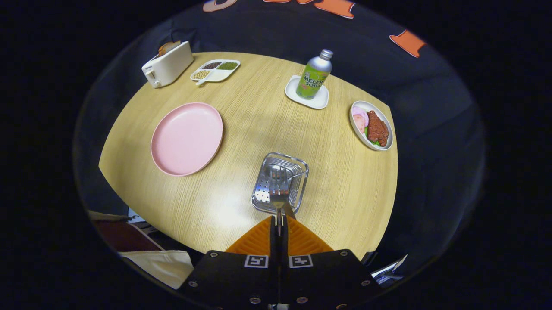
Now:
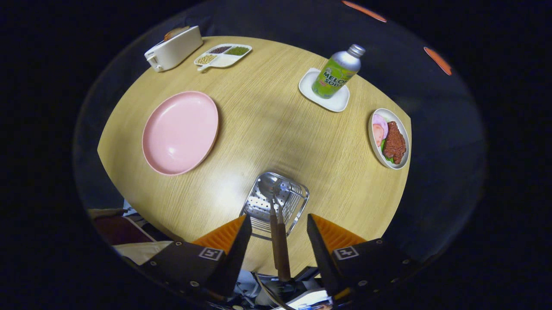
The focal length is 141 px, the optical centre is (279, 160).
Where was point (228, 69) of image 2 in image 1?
[223, 82]
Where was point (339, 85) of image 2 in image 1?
[318, 86]
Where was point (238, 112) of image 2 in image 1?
[237, 117]
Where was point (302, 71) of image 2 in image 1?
[286, 79]
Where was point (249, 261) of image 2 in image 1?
hidden
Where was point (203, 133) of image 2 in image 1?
[210, 136]
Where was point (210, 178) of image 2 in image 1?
[219, 175]
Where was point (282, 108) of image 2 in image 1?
[273, 111]
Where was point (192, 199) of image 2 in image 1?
[204, 197]
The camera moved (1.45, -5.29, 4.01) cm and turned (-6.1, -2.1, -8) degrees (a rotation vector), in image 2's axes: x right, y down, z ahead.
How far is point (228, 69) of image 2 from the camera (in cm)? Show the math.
Same point in image 1: (223, 82)
Lens distortion: too large to triangulate
Estimated depth ≈ 28.3 cm
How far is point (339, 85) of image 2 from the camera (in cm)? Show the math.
Same point in image 1: (318, 86)
Lens distortion: too large to triangulate
Estimated depth ≈ 23.3 cm
